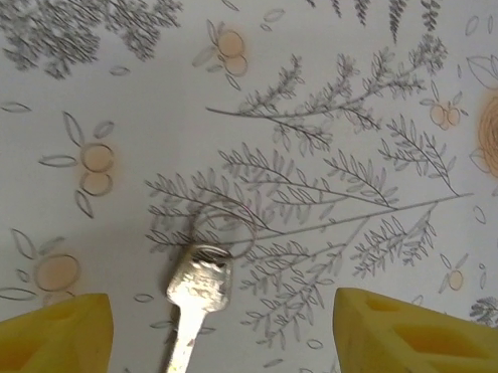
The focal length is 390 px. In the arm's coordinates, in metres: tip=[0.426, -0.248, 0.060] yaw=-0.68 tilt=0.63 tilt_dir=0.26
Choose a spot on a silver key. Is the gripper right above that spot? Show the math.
Silver key: pixel (194, 313)
Where the gripper would land: (173, 276)
Offset right in the picture ≈ 0.006 m
Offset up in the picture ≈ -0.012 m
Picture right, in the arm's axes = (cos(yaw), sin(yaw)) = (cos(-0.68), sin(-0.68)) = (0.778, -0.629)
Picture up, in the arm's axes = (-sin(yaw), cos(yaw)) = (0.629, 0.778)
Move = offset right · picture right + offset up · picture up = 0.006 · (0.778, -0.629) + (-0.012) · (0.629, 0.778) = (-0.003, -0.013) m
Goal = tip + move = (0.426, -0.248) + (-0.003, -0.013) = (0.423, -0.261) m
Distance to move = √((-0.003)² + (-0.013)²) = 0.013 m
Lined up (within 0.02 m)? 0.013 < 0.02, so yes
